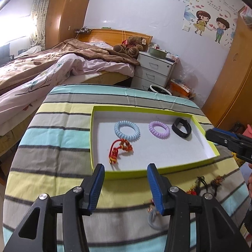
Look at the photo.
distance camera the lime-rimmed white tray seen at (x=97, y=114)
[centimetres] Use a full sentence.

The camera is separated from the lime-rimmed white tray seen at (x=97, y=114) by 25.6 centimeters.

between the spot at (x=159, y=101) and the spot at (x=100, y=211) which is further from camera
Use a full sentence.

Of the spot at (x=159, y=101) and the spot at (x=100, y=211), the one farther from the camera is the spot at (x=159, y=101).

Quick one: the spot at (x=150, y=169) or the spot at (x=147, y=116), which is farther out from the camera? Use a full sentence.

Comparing the spot at (x=147, y=116) with the spot at (x=150, y=169), the object at greater depth is the spot at (x=147, y=116).

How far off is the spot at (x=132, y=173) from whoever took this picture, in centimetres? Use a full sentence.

From the viewpoint of this photo, the spot at (x=132, y=173) is 15.8 centimeters away.

